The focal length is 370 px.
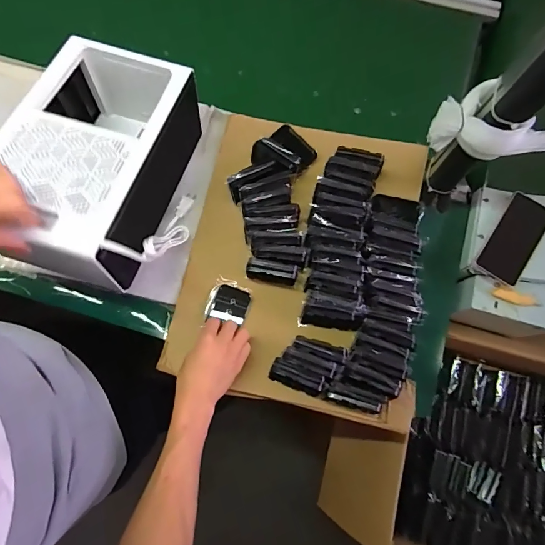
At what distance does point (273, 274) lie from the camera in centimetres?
58.8

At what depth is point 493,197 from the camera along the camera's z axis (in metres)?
0.66

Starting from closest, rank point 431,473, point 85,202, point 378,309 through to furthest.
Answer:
point 85,202
point 378,309
point 431,473

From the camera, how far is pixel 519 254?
62.3 centimetres

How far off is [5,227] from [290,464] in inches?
52.26

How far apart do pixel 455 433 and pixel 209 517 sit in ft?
3.35

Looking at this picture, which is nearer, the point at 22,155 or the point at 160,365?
the point at 22,155

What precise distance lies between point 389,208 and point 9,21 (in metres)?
1.25

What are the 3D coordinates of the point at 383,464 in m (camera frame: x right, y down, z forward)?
(0.203, 0.350, 0.669)

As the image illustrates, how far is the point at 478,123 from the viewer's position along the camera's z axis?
0.48 metres

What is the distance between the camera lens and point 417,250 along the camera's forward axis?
59.4 cm

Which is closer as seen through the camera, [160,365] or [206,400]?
[206,400]

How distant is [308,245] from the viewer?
0.59m

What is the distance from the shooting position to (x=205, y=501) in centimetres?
139.4

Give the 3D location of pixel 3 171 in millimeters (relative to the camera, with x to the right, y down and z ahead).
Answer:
(-306, -115, 417)

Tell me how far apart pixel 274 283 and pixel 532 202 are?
47.7cm

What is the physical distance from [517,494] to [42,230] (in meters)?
0.95

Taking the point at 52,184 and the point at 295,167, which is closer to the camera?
the point at 52,184

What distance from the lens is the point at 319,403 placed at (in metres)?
0.58

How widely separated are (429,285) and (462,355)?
226mm

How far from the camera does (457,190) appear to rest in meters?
0.70

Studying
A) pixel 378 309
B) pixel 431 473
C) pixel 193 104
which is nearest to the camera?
pixel 378 309

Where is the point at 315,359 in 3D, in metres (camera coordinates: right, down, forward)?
(0.064, 0.129, 0.544)
